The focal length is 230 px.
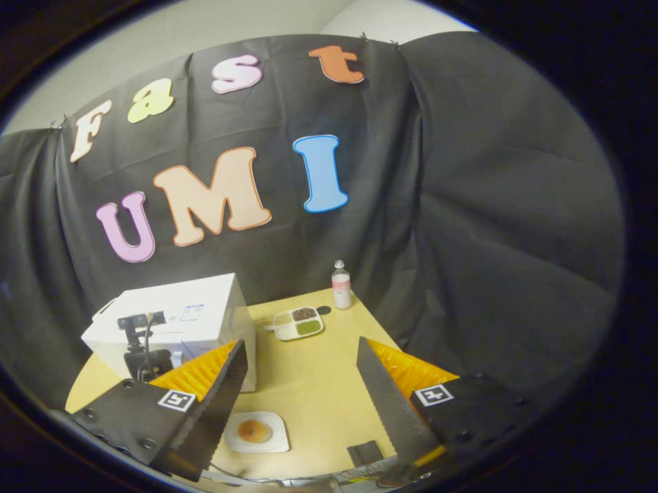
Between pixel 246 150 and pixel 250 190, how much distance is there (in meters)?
0.15

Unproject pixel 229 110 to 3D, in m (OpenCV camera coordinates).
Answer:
(-0.308, -0.524, 0.541)

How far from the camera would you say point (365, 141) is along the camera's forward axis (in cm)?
69.8

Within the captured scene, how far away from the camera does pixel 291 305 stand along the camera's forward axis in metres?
0.78

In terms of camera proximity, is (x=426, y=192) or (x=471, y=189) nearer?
(x=471, y=189)

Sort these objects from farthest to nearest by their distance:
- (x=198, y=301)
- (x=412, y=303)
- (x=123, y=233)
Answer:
(x=412, y=303) > (x=123, y=233) > (x=198, y=301)

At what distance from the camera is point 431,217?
0.78 meters

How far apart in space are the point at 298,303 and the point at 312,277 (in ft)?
0.41

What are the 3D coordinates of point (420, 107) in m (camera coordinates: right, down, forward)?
(0.395, -0.626, 0.653)

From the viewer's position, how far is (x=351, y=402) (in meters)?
0.36

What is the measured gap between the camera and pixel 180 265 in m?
0.66

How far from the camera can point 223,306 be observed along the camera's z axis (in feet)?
1.32

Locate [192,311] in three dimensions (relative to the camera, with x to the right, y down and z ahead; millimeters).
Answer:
(-282, 158, 378)

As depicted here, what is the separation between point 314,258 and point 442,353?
2.597ft

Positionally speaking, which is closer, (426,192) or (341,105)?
(341,105)

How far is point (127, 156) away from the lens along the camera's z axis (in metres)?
0.47

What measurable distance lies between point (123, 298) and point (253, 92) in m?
0.88

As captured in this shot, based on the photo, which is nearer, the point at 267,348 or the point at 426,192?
the point at 267,348

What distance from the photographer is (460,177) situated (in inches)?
24.18

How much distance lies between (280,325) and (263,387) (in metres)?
0.26

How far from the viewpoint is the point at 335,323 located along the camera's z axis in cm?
65.1

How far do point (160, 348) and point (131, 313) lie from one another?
0.617 ft

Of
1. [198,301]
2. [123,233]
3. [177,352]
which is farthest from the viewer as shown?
[123,233]
